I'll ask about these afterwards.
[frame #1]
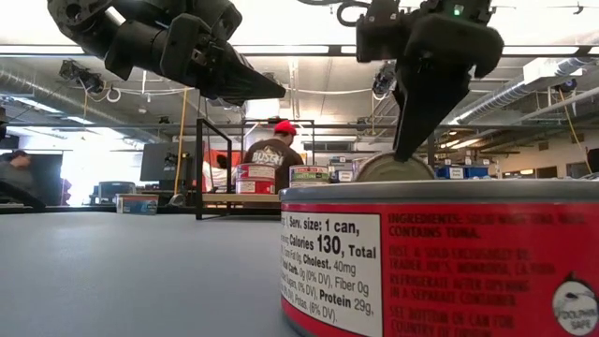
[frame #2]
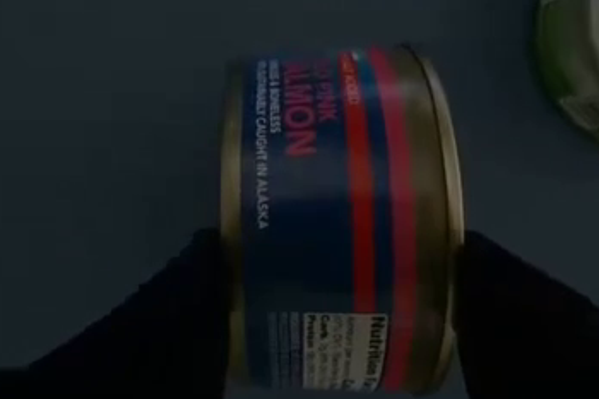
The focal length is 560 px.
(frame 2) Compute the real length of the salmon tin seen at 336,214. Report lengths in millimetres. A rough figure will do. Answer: 65
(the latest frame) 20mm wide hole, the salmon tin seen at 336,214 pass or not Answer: No.
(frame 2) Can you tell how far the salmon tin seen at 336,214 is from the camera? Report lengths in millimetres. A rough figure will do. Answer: 94
